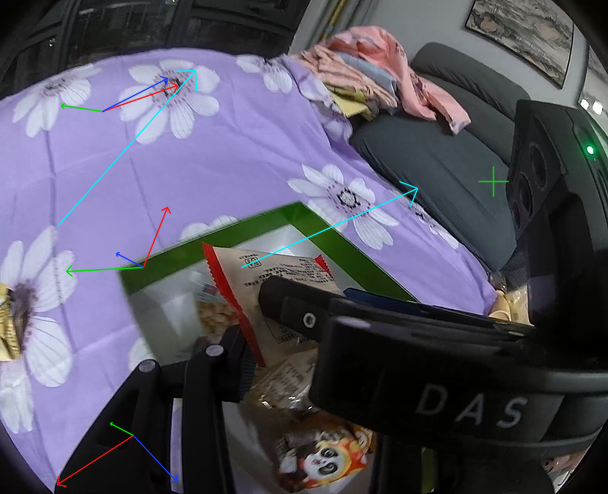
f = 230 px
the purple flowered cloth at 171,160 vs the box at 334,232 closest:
The box
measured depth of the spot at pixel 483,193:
0.539 m
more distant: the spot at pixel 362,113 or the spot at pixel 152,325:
The spot at pixel 362,113
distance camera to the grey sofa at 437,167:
0.595 m
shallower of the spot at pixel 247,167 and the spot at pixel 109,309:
The spot at pixel 109,309
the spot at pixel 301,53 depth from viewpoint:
0.572 m
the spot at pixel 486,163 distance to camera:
0.545 m
